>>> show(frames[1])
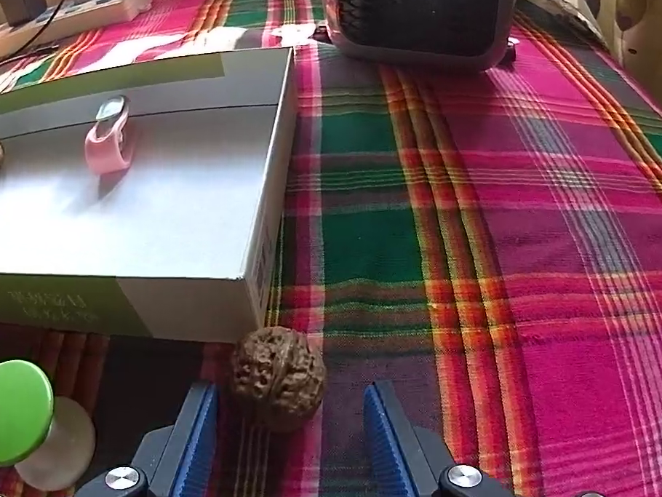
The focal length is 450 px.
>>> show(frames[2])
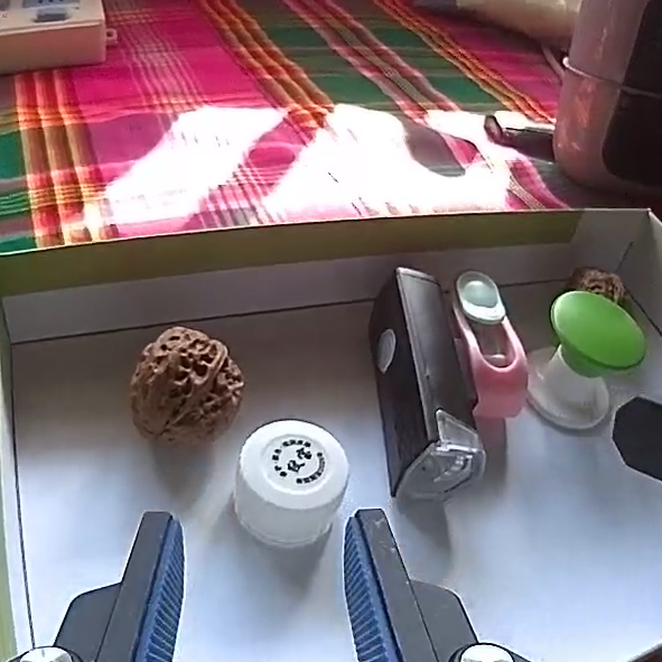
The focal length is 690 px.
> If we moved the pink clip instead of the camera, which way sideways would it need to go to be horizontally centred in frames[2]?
left
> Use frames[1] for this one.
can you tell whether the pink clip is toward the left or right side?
left
